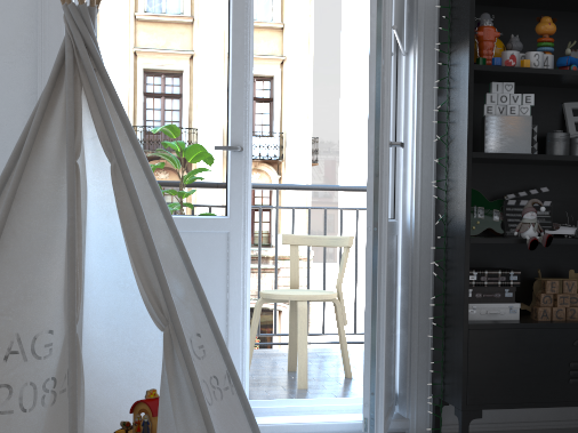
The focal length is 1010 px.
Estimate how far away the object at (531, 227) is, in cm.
361.7
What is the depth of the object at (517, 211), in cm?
389.5
